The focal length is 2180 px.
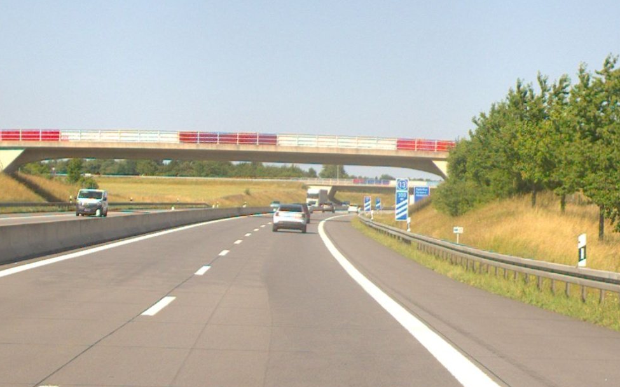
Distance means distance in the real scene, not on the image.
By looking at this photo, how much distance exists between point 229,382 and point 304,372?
1264 mm

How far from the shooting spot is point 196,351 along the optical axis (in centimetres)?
2211

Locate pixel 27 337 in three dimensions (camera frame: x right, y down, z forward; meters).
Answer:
(-3.04, 1.53, 23.41)

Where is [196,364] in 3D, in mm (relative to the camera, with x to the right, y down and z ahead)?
(-1052, 1569, 20065)

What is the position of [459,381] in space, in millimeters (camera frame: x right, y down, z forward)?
(1319, 1651, 19205)

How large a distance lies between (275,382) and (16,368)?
8.13 feet

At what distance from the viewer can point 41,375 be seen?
18.6 m

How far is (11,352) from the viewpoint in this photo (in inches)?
831

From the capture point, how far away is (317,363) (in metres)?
20.6

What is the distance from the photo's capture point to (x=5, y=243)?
4769 centimetres

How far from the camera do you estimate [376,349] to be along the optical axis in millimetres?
23069

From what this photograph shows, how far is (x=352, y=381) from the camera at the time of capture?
61.5 ft

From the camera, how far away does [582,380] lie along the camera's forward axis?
19.7 meters

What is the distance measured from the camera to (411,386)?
18613mm
